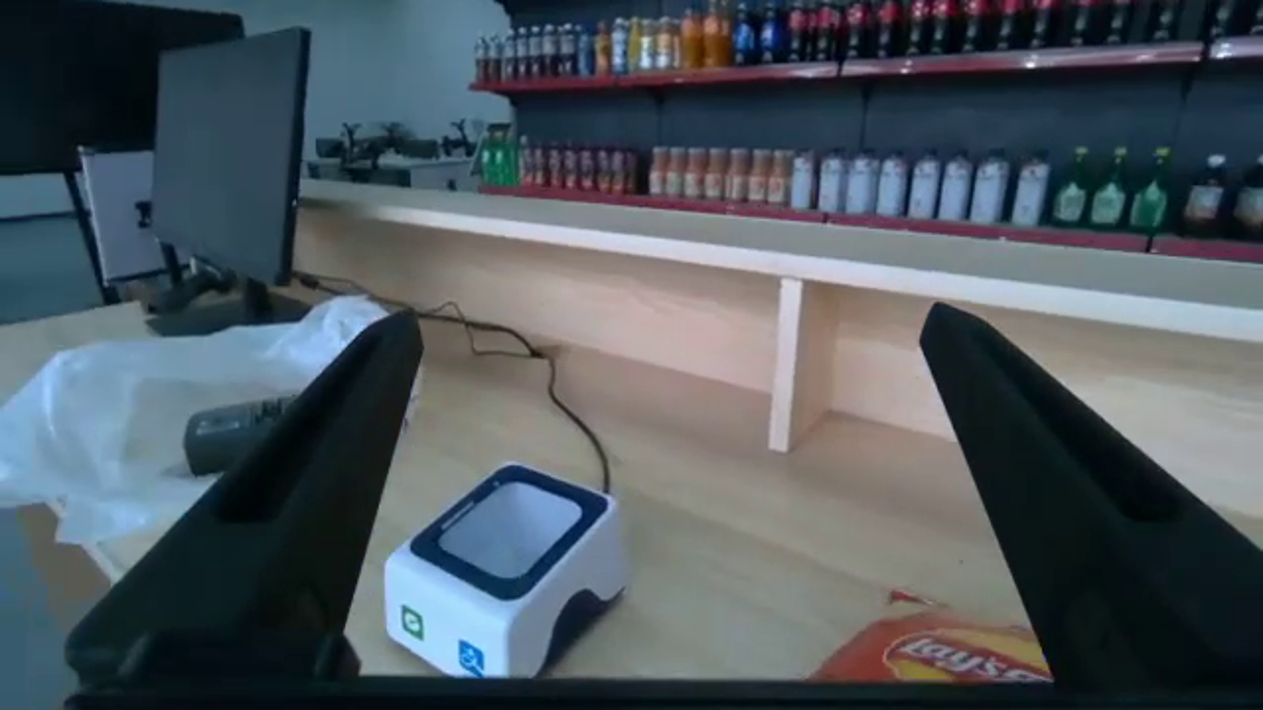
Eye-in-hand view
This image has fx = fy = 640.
(1) Does the scanner at pixel (x=504, y=592) fit in 22 cm of space side to side? Write 1 for yes and 0 for no.
Solution: 1
(2) Which is nearest the camera out of the shopping bag at pixel (x=119, y=425) and the scanner at pixel (x=504, y=592)?
Solution: the scanner
